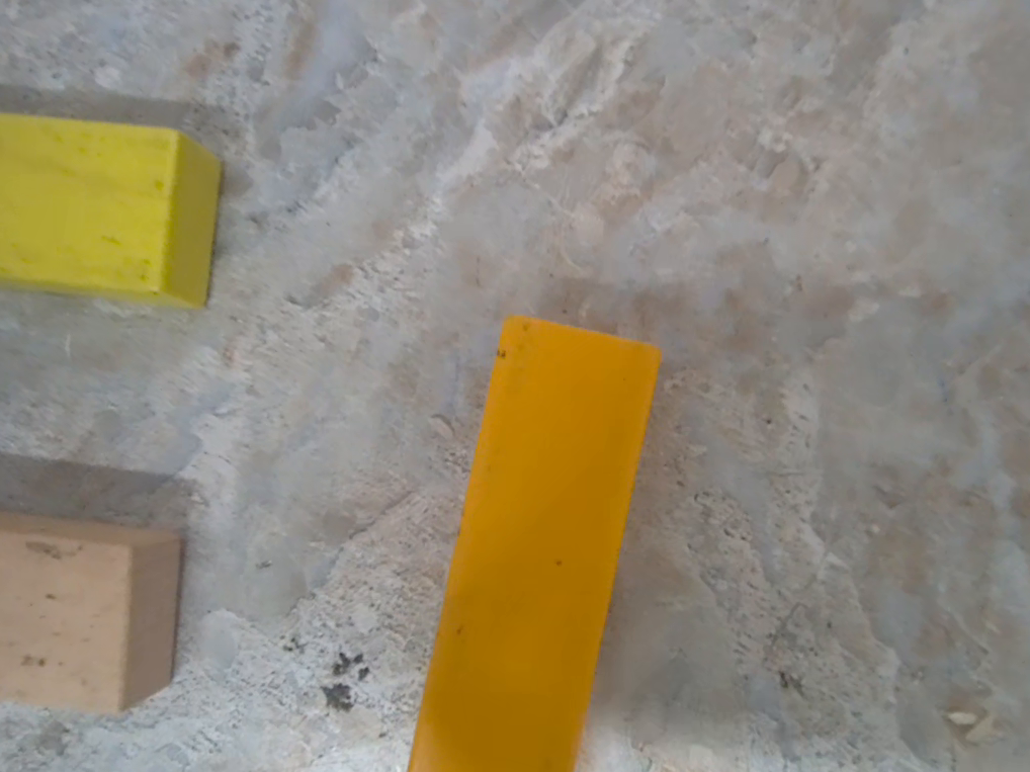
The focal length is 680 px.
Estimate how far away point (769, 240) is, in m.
0.137
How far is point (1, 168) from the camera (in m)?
0.130
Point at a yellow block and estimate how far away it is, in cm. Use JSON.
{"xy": [530, 580], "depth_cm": 12.3}
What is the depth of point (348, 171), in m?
0.142
